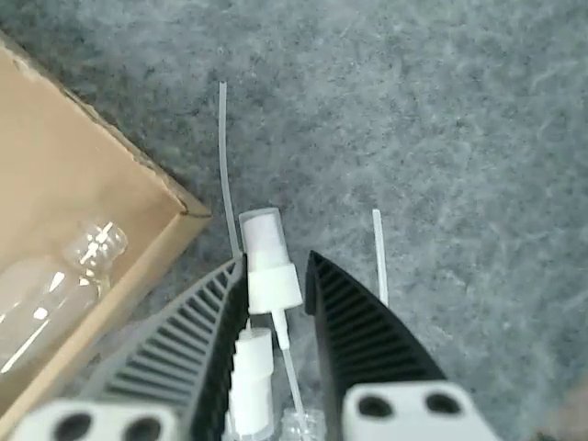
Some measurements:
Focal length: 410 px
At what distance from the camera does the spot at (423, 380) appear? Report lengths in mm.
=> 81 millimeters
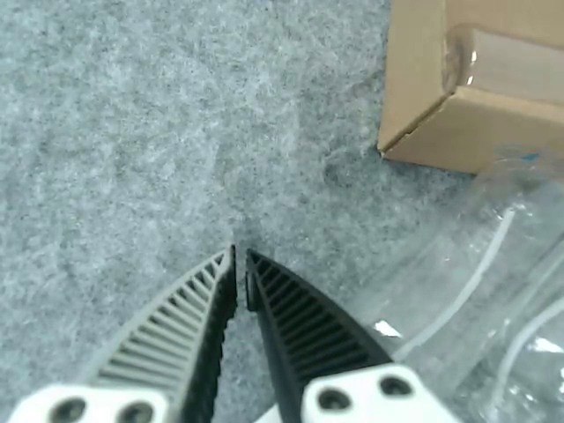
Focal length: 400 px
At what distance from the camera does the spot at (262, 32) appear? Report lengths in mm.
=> 195 millimeters
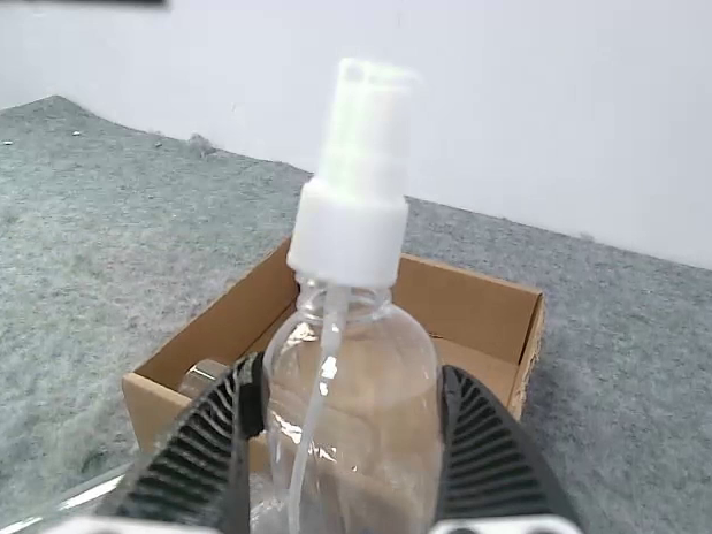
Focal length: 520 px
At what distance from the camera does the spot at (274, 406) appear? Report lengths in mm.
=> 118 millimeters
